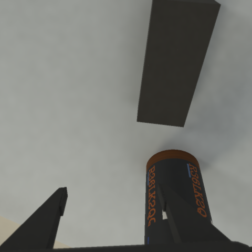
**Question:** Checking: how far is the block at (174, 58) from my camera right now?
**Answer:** I'd say 177 mm.

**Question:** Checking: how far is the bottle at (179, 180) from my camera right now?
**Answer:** I'd say 233 mm.

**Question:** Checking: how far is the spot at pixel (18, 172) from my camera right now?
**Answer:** I'd say 327 mm.

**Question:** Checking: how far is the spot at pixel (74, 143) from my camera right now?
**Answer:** I'd say 281 mm.

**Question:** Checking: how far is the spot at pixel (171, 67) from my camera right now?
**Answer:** I'd say 181 mm.

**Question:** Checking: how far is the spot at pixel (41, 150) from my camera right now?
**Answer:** I'd say 294 mm.

